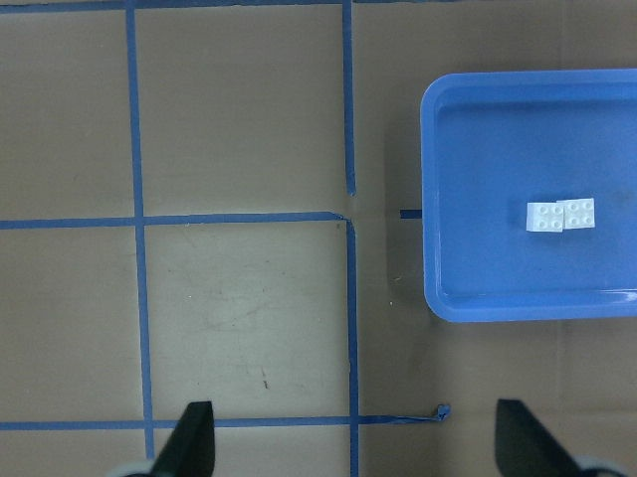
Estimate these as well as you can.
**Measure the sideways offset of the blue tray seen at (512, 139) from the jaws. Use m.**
0.199 metres right

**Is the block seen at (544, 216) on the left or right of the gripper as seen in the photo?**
right

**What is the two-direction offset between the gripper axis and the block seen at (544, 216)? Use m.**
0.230 metres right, 0.045 metres up

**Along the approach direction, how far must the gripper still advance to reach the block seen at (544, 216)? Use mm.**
about 355 millimetres

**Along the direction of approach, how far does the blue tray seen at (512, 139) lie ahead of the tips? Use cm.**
about 37.7 centimetres

